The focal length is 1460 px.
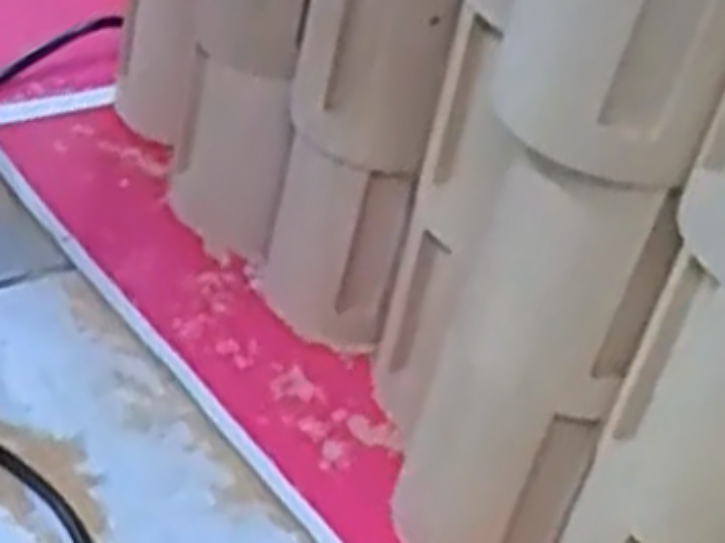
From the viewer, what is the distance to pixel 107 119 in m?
0.81

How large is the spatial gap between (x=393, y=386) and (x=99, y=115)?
0.851 feet

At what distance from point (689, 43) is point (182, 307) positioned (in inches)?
12.32

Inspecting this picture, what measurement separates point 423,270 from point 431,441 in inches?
3.10

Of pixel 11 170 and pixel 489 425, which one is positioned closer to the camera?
pixel 489 425

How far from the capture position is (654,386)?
482mm

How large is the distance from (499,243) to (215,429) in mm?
169

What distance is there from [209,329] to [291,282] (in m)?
0.05

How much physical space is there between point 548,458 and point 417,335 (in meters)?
0.11

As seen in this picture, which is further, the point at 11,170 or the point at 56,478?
the point at 11,170

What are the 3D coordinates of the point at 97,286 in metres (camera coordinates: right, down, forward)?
(-0.125, 0.007, 0.680)

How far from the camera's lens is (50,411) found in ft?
2.00

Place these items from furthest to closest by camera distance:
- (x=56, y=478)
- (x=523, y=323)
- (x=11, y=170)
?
(x=11, y=170) > (x=56, y=478) > (x=523, y=323)

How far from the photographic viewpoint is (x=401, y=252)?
2.112ft

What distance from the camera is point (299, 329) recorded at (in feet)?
2.29

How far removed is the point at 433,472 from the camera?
0.59 meters

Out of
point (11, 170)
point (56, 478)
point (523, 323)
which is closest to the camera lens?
point (523, 323)

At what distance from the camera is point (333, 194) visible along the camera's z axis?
65.6 centimetres

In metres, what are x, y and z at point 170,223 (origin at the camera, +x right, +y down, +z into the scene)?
(-0.099, -0.025, 0.751)

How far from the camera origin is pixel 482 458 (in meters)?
0.57

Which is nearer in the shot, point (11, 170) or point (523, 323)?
point (523, 323)

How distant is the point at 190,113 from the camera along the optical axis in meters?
0.73

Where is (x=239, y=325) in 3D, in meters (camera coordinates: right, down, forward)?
(-0.057, 0.025, 0.684)
